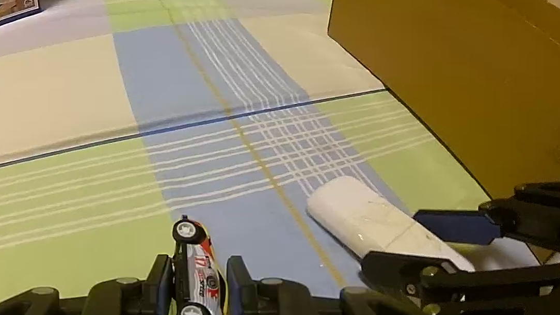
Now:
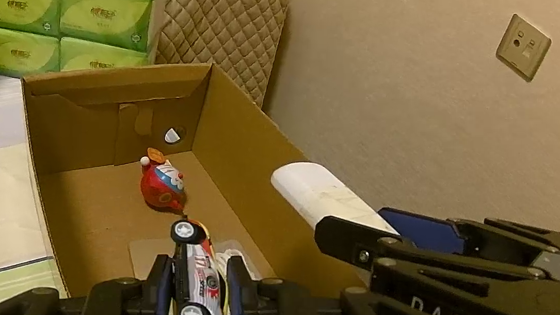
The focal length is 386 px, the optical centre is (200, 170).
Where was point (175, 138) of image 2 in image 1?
hidden
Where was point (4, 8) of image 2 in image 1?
out of view
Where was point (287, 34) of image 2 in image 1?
out of view
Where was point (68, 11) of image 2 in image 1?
out of view
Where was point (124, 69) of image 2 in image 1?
out of view
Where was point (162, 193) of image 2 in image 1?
hidden
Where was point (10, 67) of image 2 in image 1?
out of view
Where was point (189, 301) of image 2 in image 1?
on the gripper
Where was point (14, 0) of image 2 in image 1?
out of view
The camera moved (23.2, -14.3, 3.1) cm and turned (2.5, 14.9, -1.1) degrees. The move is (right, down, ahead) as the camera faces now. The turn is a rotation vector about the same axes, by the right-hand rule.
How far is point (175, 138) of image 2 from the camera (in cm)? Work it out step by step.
Same point in image 1: hidden, so can't triangulate
Depth ≈ 47.4 cm
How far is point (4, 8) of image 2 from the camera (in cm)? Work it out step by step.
Same point in image 1: out of view, so can't triangulate
Depth ≈ 46.7 cm
